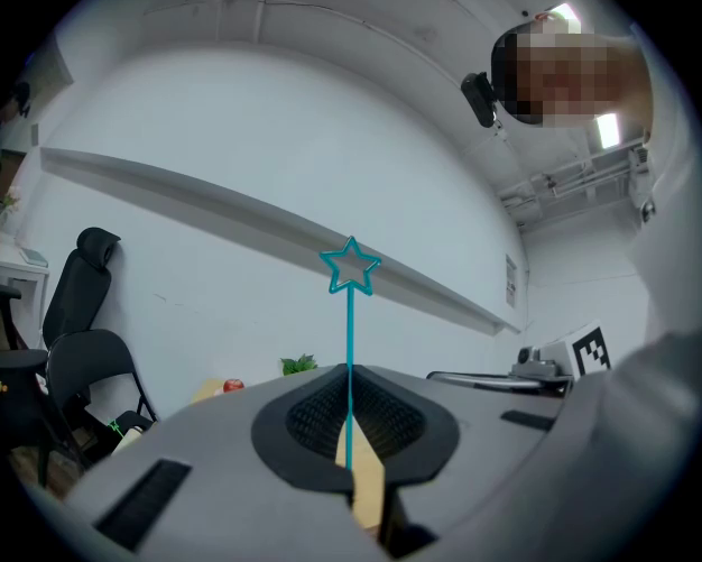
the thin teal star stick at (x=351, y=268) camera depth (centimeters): 89.2
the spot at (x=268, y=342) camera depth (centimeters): 68.7
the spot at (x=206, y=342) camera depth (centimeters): 57.7
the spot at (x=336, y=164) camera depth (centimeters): 73.5
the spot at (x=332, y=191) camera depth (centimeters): 70.9
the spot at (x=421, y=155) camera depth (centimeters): 105.1
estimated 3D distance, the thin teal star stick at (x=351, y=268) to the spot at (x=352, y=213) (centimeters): 28.6
